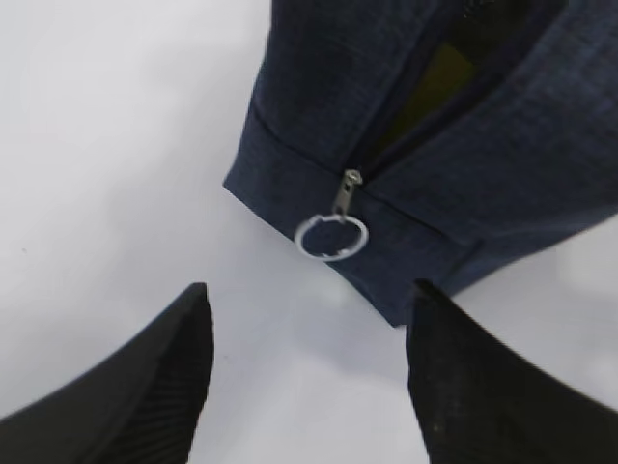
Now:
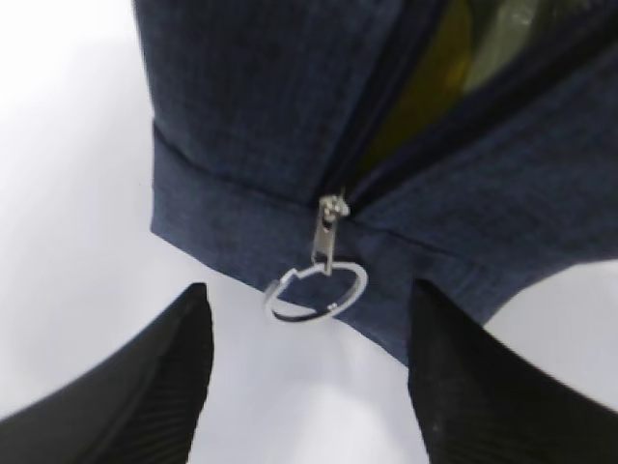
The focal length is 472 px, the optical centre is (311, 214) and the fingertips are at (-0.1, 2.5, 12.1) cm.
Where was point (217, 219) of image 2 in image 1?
[277, 177]
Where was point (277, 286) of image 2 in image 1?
[307, 224]
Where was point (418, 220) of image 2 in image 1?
[403, 196]
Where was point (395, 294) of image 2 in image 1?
[385, 251]
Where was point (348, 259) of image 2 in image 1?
[356, 217]
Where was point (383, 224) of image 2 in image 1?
[382, 196]
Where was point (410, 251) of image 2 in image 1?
[397, 218]
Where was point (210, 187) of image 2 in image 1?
[280, 152]
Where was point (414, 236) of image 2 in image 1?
[401, 207]
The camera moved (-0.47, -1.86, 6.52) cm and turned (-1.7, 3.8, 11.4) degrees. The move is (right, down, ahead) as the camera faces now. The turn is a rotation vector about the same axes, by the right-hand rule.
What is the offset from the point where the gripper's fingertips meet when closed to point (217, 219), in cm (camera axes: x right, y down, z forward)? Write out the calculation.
In image 1: (277, 177)
Lens distortion: small
With the camera's turn undone = (277, 177) rotated by (1.7, -3.8, -11.4) degrees = (237, 173)
Parallax in y = 173 − 219 = -46 px
Pixels from centre = 173 − 214 = -41 px
Depth = (focal length × move down − pixels from centre × move ahead) ÷ parallax = (472 × (-1.86) − (-41) × 6.52) ÷ (-46) = (-877.92 − (-267.32)) ÷ (-46) = -610.6 ÷ (-46) = 13.3 cm
Right of the camera = (x − centre x) × depth ÷ focal length = (217 − 311) × 13.3 ÷ 472 = -2.6 cm
Down from the camera = (y − centre y) × depth ÷ focal length = (219 − 214) × 13.3 ÷ 472 = 0.1 cm
From the fingertips = (right, down, depth) − fingertips = (-2.6, 0.1, 13.3) − (-0.1, 2.5, 12.1) = (-2.5, -2.4, 1.2) cm
If I closed now, would that point be between the fingertips? no
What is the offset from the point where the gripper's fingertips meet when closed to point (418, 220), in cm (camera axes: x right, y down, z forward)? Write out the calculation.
In image 1: (403, 196)
Lens distortion: small
With the camera's turn undone = (403, 196) rotated by (1.7, -3.8, -11.4) degrees = (365, 168)
Parallax in x = 365 − 418 = -53 px
Pixels from centre = 365 − 311 = 54 px
Depth = (focal length × move right − pixels from centre × move ahead) ÷ parallax = (472 × (-0.47) − 54 × 6.52) ÷ (-53) = (-221.84 − 352.08) ÷ (-53) = -573.92 ÷ (-53) = 10.8 cm
Right of the camera = (x − centre x) × depth ÷ focal length = (418 − 311) × 10.8 ÷ 472 = 2.4 cm
Down from the camera = (y − centre y) × depth ÷ focal length = (220 − 214) × 10.8 ÷ 472 = 0.1 cm
From the fingertips = (right, down, depth) − fingertips = (2.4, 0.1, 10.8) − (-0.1, 2.5, 12.1) = (2.5, -2.4, -1.3) cm
If I closed now, would that point be between the fingertips? no
